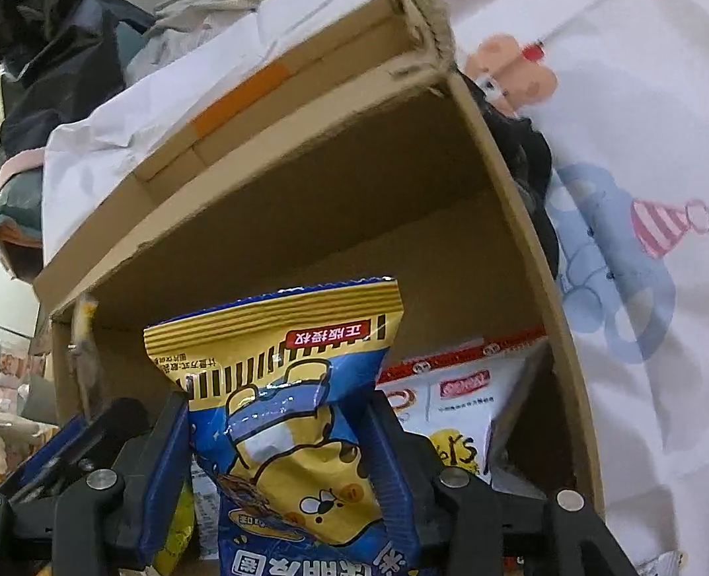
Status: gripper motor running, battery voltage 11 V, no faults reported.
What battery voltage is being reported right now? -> The battery voltage is reported as 11 V.
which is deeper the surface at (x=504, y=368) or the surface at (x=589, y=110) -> The surface at (x=589, y=110).
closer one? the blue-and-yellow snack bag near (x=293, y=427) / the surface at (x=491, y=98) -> The blue-and-yellow snack bag near (x=293, y=427).
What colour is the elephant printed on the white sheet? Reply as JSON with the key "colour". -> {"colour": "blue"}
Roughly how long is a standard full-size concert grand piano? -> About 2.7 metres
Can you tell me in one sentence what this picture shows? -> A black gripper holds a shiny snack bag with a cartoon character on it over an open cardboard box containing other packets, with a white cartoon-printed sheet around it.
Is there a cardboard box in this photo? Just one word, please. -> Yes
